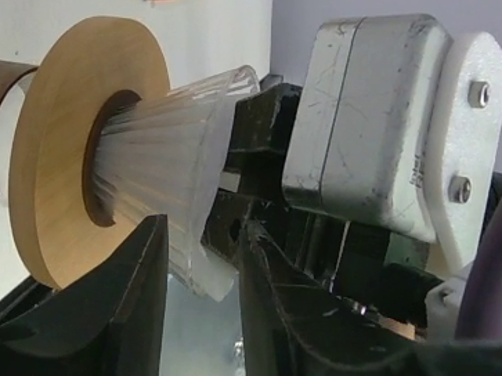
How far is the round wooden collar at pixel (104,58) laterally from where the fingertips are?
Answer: 0.038 meters left, approximately.
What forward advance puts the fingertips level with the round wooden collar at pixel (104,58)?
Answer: 0.088 meters in the pointing direction.
